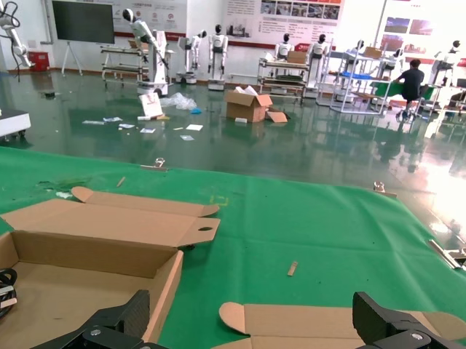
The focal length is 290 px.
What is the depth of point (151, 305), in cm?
31.0
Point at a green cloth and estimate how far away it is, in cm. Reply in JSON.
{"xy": [353, 239], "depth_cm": 52.6}
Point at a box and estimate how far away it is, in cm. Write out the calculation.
Position in the image: (248, 107)
Edge pixels: (227, 105), (265, 109)
Size in pixels = sqrt((265 - 227)^2 + (109 - 105)^2) = 38 px
Real size ≈ 55.5 cm
Distance = focal length * real size / size in pixels = 290 * 55.5 / 38 = 423.6 cm
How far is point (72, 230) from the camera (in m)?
0.407
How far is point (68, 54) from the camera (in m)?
5.984
